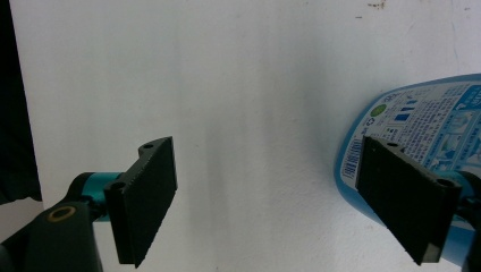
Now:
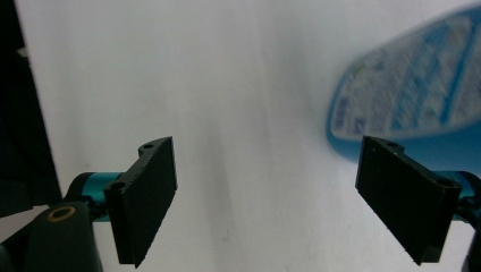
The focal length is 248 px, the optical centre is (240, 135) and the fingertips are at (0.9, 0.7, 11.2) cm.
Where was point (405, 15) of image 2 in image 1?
[436, 51]
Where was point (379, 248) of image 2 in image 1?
out of view
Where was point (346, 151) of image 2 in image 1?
[355, 200]
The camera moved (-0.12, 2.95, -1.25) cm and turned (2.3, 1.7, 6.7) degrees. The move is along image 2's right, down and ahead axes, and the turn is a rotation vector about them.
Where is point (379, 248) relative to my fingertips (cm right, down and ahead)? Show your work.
Match in image 1: out of view, so can't triangulate
Depth by eye ≈ 20.5 cm
Right of the camera ≈ 11.7 cm
Down from the camera ≈ 9.5 cm
Offset = (right, down, depth) - fingertips = (11.7, 9.5, 20.5) - (0.9, 0.7, 11.2) = (10.8, 8.8, 9.3) cm
Would closing now pinch that exact spot? no
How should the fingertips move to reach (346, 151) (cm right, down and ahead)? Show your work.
Match in image 1: (355, 200)
Lens distortion: small
Without the rotation = (355, 200) rotated by (-2.3, -1.7, -6.7) degrees = (355, 196)
Disparity in y = 196 - 151 = 45 px
Pixels from centre = 196 - 135 = 61 px
Depth = (focal length × move down - pixels from centre × move ahead) / disparity = (248 × 2.95 - 61 × (-1.25)) / 45 = (731.6 - (-76.25)) / 45 = 807.85 / 45 = 18.0 cm
Right of the camera = (x - centre x) × depth / focal length = (346 - 240) × 18.0 / 248 = 7.7 cm
Down from the camera = (y - centre y) × depth / focal length = (151 - 135) × 18.0 / 248 = 1.2 cm
Offset = (right, down, depth) - fingertips = (7.7, 1.2, 18.0) - (0.9, 0.7, 11.2) = (6.8, 0.5, 6.8) cm
Would closing now pinch that exact spot? no
